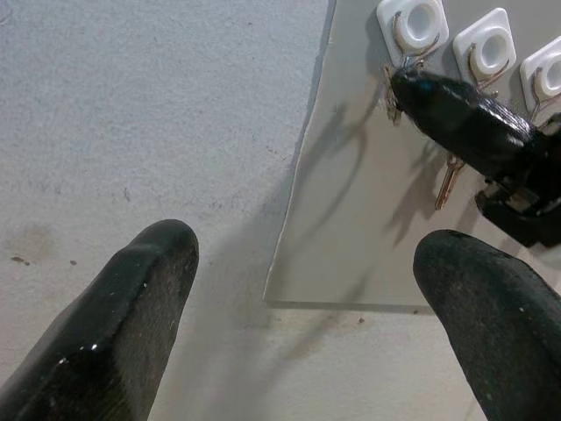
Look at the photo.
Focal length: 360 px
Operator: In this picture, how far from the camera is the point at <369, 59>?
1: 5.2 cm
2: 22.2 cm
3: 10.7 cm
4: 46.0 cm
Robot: 2
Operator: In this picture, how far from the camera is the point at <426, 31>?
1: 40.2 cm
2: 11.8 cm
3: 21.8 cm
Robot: 3
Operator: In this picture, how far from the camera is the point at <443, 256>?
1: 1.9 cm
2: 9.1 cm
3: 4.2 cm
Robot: 2
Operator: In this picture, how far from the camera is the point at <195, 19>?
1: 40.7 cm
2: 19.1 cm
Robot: 2
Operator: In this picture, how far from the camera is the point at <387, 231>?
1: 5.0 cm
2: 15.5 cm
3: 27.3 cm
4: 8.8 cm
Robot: 3
